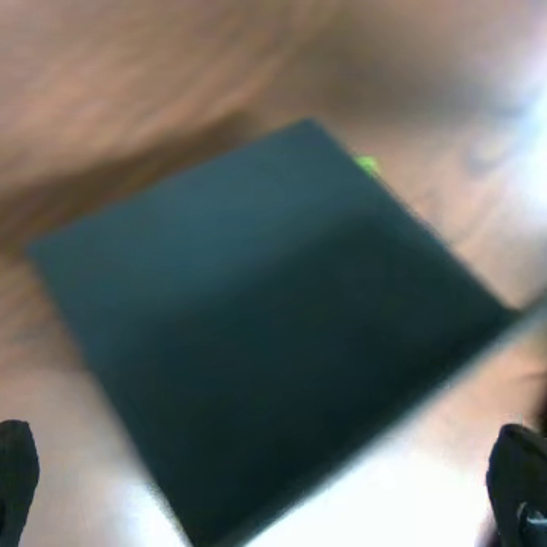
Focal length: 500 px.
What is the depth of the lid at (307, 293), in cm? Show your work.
Physical size ≈ 19.9 cm
Endpoints: (114, 407), (422, 226)
Apparent size = √((422 − 114)² + (407 − 226)²) = 357 px
Depth = focal length × physical size / apparent size = 500 × 19.9 / 357 = 27.9 cm
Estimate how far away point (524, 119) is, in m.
0.515
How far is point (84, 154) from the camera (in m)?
0.370
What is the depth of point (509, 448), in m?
0.087
